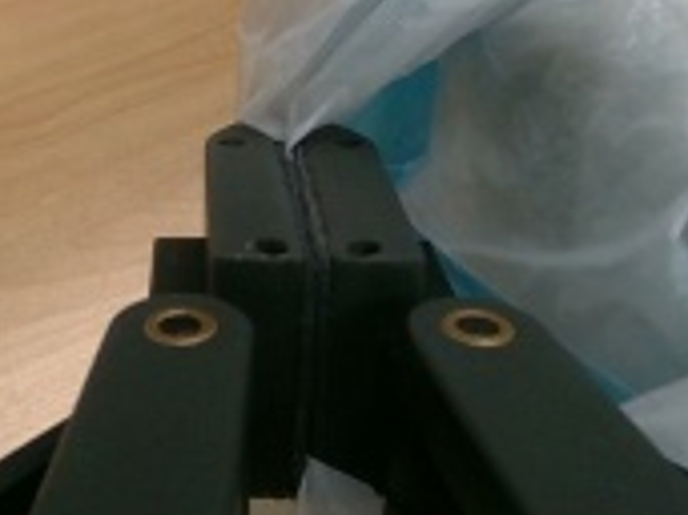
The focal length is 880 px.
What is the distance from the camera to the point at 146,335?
7.5 cm

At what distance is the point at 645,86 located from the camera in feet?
0.442

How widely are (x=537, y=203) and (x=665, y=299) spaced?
0.023 m

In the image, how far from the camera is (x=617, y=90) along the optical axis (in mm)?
135

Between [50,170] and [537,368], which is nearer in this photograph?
[537,368]

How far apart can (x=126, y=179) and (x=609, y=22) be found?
0.630 ft

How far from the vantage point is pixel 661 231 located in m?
0.134

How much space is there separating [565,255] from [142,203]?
0.594 ft

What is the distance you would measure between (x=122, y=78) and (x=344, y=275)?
24.9 cm

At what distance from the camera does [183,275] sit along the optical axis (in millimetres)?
96

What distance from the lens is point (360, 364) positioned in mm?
90

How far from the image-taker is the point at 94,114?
0.980 feet

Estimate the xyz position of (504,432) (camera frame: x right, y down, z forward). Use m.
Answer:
(0.012, 0.013, 0.067)

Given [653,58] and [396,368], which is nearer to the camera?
[396,368]

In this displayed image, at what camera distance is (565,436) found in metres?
0.067

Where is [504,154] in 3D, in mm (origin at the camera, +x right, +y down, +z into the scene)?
(25, -16, 143)

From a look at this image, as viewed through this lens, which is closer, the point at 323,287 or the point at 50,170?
the point at 323,287
